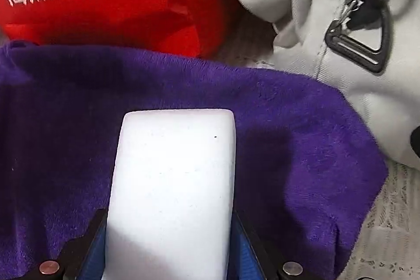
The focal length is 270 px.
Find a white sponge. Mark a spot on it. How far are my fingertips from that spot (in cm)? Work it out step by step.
Where the fingertips would meet: at (173, 221), depth ~ 12.9 cm
White sponge: at (170, 212), depth ~ 10.2 cm
Forward = object depth - fingertip depth = 10.2 - 12.9 = -2.7 cm
Right of the fingertips ~ -0.2 cm
Down from the fingertips ~ -1.1 cm
Straight-line distance = sqrt(forward**2 + right**2 + down**2) = sqrt((-2.7)**2 + (-0.2)**2 + (-1.1)**2) = 2.9 cm
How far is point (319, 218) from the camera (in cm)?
10.3
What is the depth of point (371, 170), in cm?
9.9
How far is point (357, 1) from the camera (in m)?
0.087
